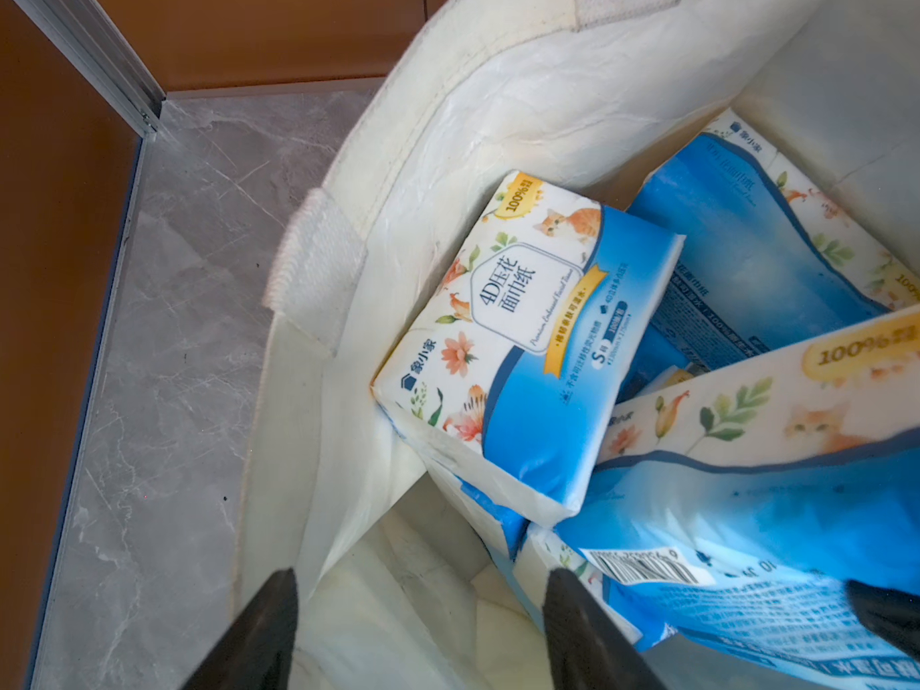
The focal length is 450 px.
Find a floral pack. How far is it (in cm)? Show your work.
Position in the image: (498, 382)
Edges: (425, 305), (621, 383)
Apparent size = √((621 − 425)² + (383 − 305)²) = 211 px
Real size ≈ 8.7 cm
Distance = focal length × real size / apparent size = 450 × 8.7 / 211 = 18.6 cm
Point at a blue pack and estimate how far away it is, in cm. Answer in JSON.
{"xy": [783, 273], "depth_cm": 22.0}
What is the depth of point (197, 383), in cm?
41.2
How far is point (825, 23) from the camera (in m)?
0.18
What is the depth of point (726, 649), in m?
0.18
